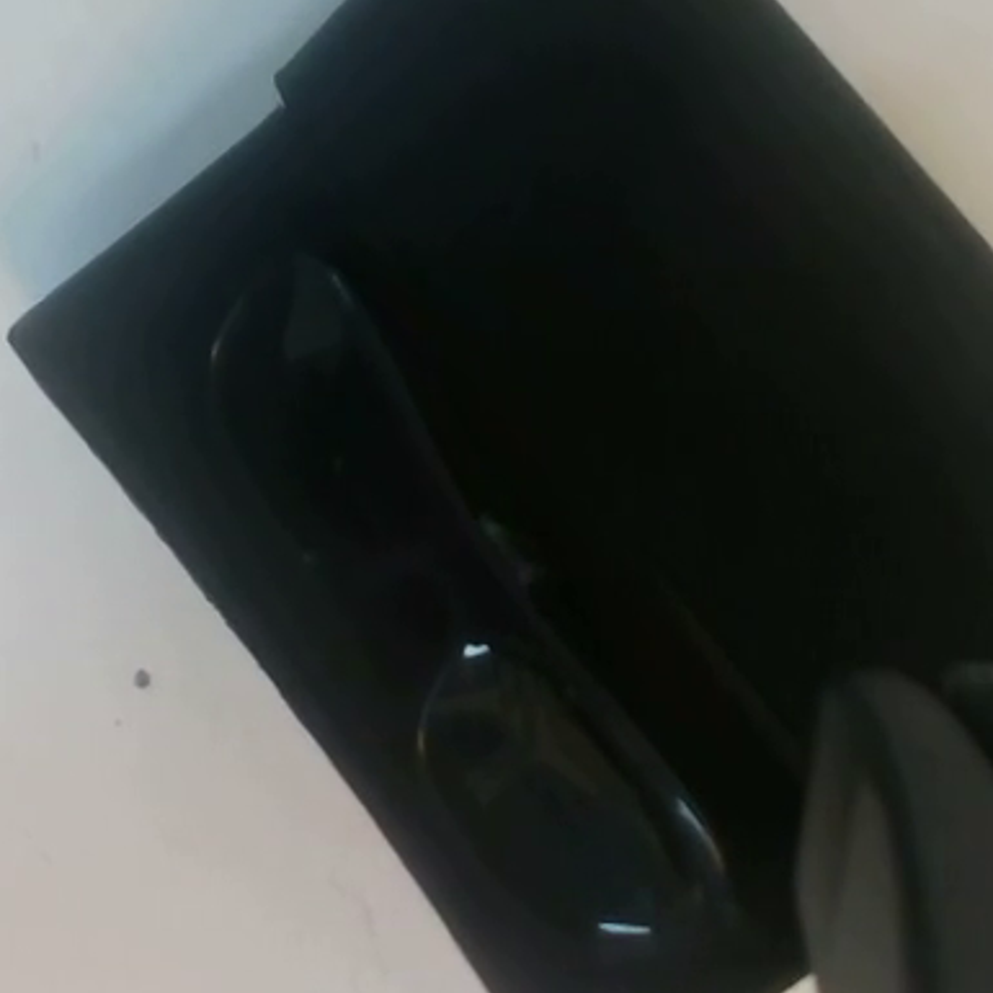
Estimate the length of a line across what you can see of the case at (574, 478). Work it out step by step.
Actual size: about 13.0 cm
Endpoints: (283, 692), (949, 206)
Apparent size = sqrt((949 - 283)^2 + (692 - 206)^2) = 824 px
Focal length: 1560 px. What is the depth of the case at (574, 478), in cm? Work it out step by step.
Depth = focal length * actual size / apparent size = 1560 * 13.0 / 824 = 24.6 cm
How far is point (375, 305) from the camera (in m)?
0.26
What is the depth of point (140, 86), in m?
0.32
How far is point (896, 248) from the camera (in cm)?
23.1
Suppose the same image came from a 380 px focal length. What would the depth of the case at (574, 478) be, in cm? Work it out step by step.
Depth = focal length * actual size / apparent size = 380 * 13.0 / 824 = 6.0 cm
